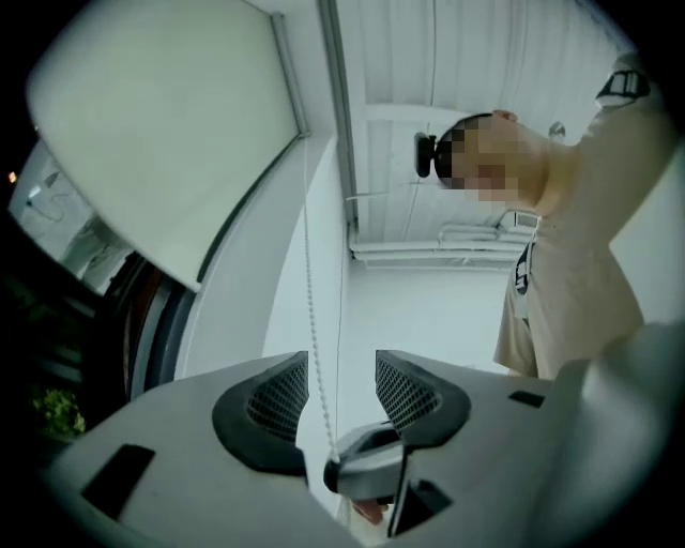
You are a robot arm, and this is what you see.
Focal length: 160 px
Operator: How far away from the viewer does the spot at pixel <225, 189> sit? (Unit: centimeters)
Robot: 38.8cm.
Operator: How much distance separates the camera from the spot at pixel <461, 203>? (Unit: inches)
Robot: 57.2in.
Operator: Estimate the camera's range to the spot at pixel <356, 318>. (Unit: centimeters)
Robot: 170.4cm.
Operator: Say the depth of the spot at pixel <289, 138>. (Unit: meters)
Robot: 0.727m.
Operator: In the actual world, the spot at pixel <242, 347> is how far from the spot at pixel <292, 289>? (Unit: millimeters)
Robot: 168mm.
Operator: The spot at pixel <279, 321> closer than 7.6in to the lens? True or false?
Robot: False.
